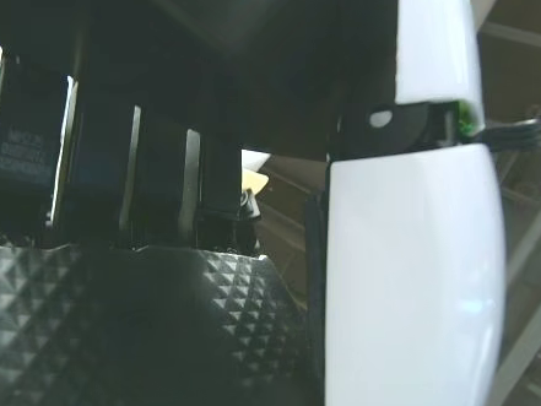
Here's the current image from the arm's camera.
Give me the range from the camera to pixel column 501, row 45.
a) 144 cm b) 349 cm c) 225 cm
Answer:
c
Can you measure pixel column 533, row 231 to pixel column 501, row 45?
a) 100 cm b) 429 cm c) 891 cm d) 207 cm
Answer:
a
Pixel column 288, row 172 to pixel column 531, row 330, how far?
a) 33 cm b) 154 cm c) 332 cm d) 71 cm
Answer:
b
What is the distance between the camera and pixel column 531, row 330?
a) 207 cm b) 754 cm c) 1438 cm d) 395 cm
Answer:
a
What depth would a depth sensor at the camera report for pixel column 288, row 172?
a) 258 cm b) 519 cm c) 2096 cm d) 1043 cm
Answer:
a
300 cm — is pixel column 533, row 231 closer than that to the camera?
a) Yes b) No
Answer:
a
